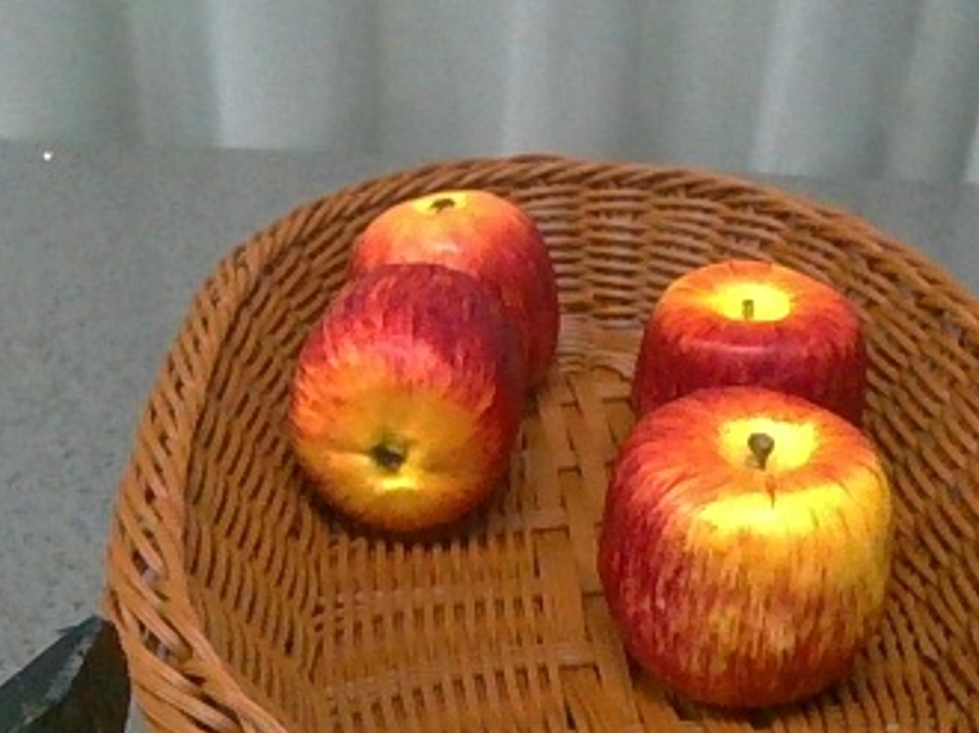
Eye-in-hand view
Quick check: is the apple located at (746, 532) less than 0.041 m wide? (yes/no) no
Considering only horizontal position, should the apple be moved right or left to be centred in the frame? left
